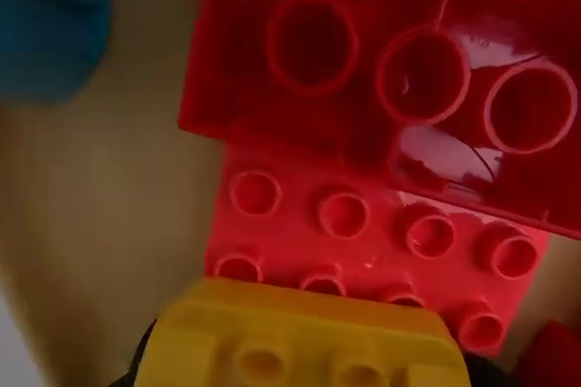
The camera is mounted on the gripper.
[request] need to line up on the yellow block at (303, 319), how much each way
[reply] Adjust 0.1 inches left and 1.2 inches up.
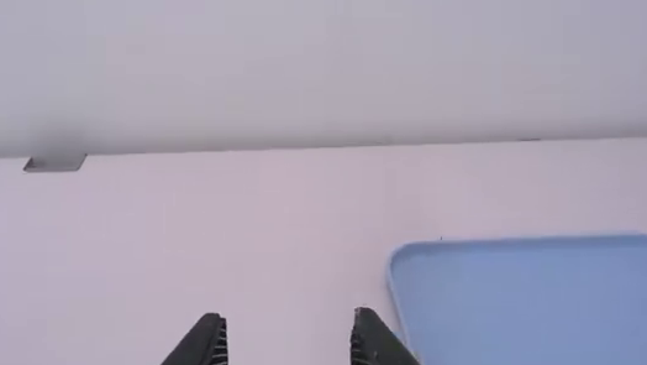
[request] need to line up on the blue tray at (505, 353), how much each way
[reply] Adjust 6.3 inches right and 8.3 inches down.
